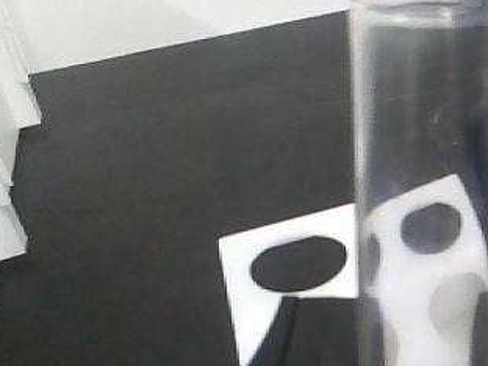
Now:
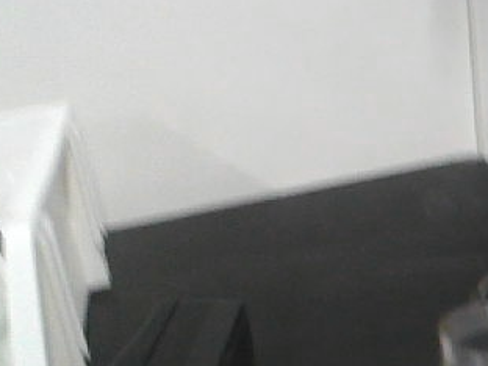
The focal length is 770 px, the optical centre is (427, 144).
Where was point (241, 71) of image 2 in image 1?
out of view
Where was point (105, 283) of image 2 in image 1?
[36, 123]
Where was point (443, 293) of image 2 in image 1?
hidden
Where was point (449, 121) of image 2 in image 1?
out of view
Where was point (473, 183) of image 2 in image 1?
hidden
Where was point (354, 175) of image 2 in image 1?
[305, 18]
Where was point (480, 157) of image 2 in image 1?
out of view
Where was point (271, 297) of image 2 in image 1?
[215, 134]
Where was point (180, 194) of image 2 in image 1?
[117, 38]
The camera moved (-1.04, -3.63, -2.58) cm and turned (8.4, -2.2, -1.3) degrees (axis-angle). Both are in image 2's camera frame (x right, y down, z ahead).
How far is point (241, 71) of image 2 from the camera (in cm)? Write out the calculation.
Same point in image 1: out of view, so can't triangulate
Depth ≈ 57.3 cm
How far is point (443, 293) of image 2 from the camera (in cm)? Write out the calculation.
Same point in image 1: hidden, so can't triangulate
Depth ≈ 45.8 cm
